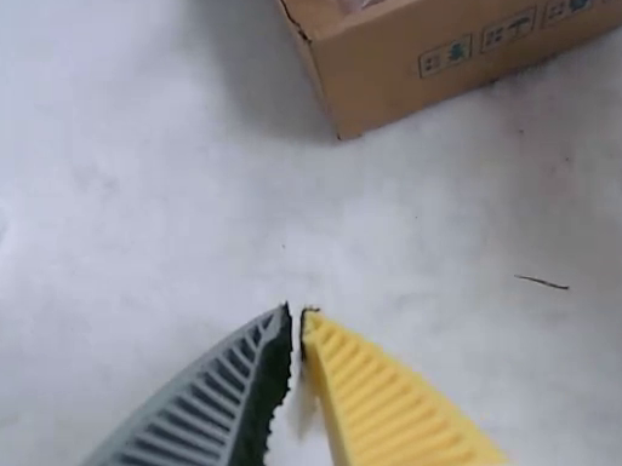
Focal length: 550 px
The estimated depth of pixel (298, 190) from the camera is 7.4 in.
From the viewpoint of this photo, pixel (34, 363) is 7.4 in away.
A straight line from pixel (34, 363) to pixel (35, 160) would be 3.3 in long.
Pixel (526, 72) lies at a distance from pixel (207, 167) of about 4.6 in.
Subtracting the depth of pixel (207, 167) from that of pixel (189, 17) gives 1.3 in.
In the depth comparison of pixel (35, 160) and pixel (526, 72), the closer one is pixel (526, 72).
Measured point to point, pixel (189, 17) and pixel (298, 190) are 4.0 in apart.
